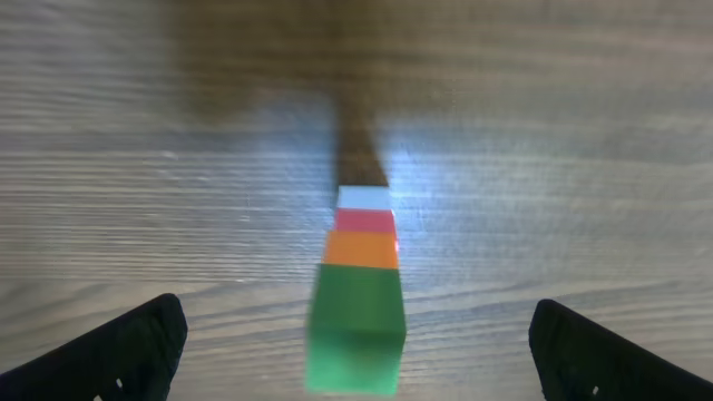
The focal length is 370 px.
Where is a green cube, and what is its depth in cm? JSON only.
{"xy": [358, 321], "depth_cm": 9.5}
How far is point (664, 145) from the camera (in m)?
0.18
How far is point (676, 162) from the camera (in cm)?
18.2
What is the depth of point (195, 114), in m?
0.17
